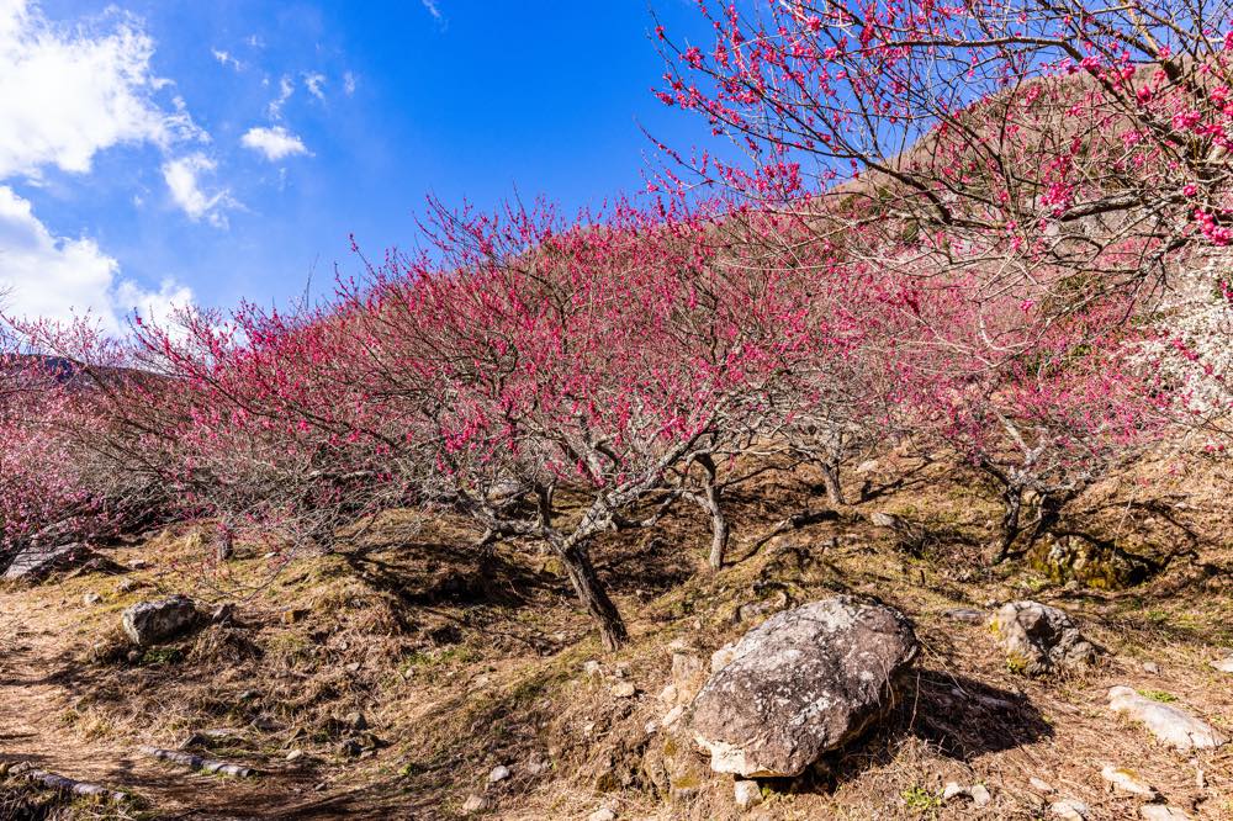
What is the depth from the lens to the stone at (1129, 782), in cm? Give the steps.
Edges: (1100, 771), (1156, 794)
Actual size across the view ≈ 32.6 cm
Size in pixels = √((1156 - 1100)² + (794 - 771)²) = 61 px
Focal length ≈ 580 px
Distance = focal length × actual size / size in pixels = 580 × 32.6 / 61 = 310.0 cm
